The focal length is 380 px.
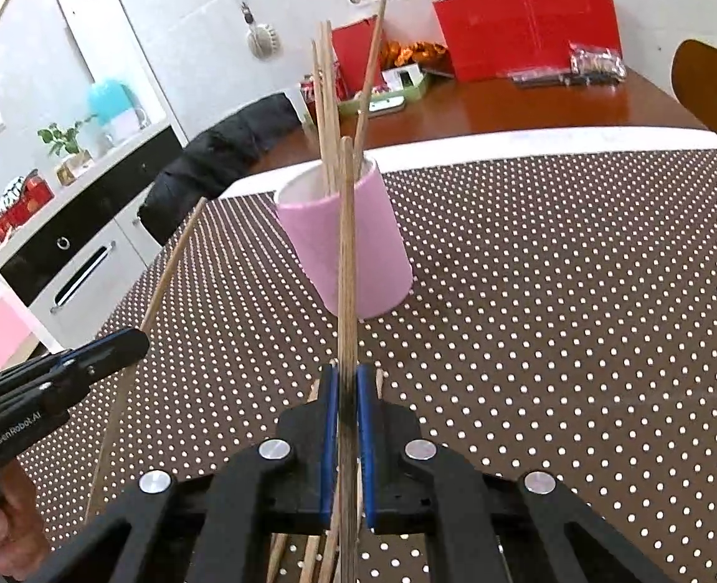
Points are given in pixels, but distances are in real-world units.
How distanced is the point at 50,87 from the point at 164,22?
570 mm

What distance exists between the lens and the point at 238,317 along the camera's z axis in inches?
14.14

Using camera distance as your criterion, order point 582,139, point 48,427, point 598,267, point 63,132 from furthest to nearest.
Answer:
point 63,132 > point 582,139 > point 598,267 > point 48,427

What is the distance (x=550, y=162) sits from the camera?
383 mm

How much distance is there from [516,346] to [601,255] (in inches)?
4.39

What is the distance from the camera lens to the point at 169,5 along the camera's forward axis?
3.037ft

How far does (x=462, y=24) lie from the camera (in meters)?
0.657

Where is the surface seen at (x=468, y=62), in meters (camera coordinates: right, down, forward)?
(0.249, -0.504, 0.721)

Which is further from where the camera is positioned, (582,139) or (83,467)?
(582,139)

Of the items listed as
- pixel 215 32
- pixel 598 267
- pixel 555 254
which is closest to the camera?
pixel 598 267

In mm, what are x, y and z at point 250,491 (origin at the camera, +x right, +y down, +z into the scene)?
(-21, 39, 66)

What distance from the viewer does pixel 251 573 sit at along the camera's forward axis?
47 millimetres

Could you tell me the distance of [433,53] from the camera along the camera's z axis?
78.1 cm

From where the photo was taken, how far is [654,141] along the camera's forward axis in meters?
0.346

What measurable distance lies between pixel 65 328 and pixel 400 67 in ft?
3.934

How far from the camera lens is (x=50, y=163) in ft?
3.371

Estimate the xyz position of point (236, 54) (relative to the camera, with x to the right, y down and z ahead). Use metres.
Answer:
(-0.390, -0.763, 1.027)

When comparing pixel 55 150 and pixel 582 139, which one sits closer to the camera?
pixel 582 139

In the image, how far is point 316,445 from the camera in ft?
0.276

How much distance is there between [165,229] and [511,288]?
2.153 ft

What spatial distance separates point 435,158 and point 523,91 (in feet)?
1.020

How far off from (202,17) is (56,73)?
2.375 feet

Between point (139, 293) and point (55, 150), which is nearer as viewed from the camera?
point (139, 293)
